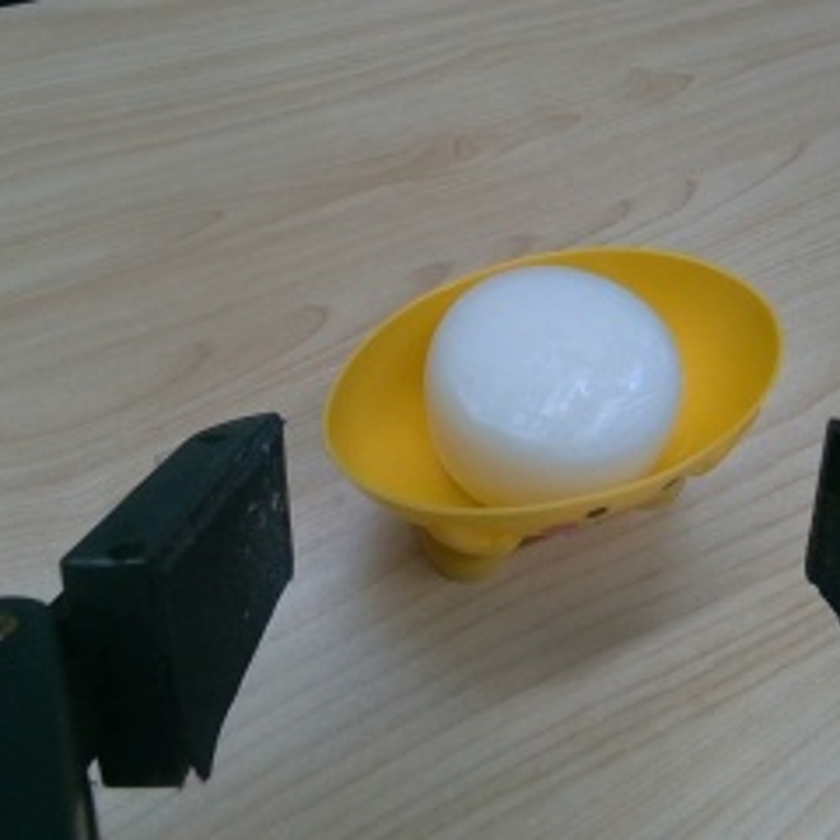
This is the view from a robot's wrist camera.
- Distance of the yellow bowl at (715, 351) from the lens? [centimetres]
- 22 cm
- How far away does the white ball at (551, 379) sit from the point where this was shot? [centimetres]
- 18 cm
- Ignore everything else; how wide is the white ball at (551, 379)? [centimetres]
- 6 cm
